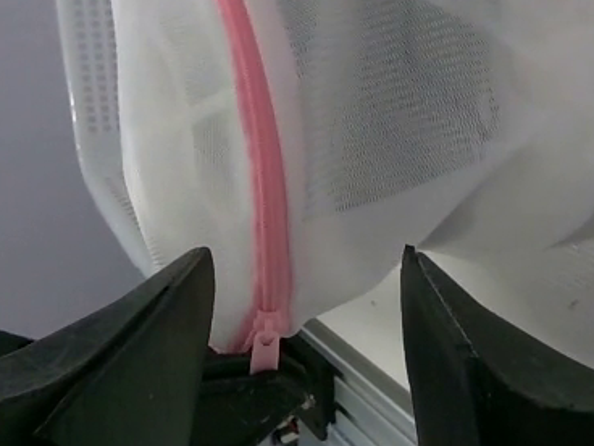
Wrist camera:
Which way is the laundry bag at (x=323, y=39) from the fingertips, left or right, and how far in m?
Right 0.004 metres

If the end effector travels 0.1 metres straight along where it's pointed, does it stop short of the laundry bag at (x=323, y=39)?
No

